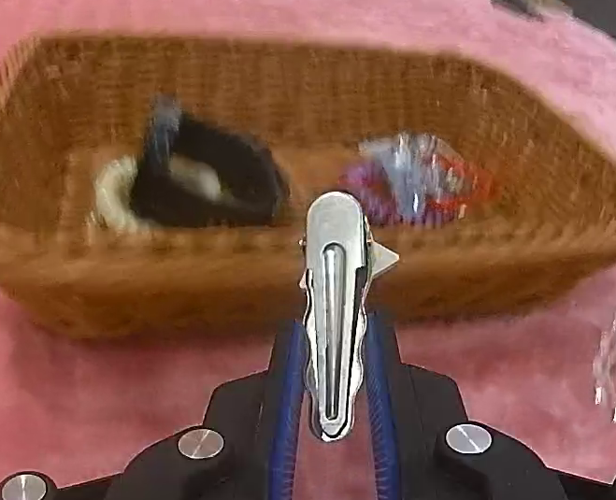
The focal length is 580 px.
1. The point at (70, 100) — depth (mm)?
280 mm
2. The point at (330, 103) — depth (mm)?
322 mm
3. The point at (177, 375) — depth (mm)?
197 mm
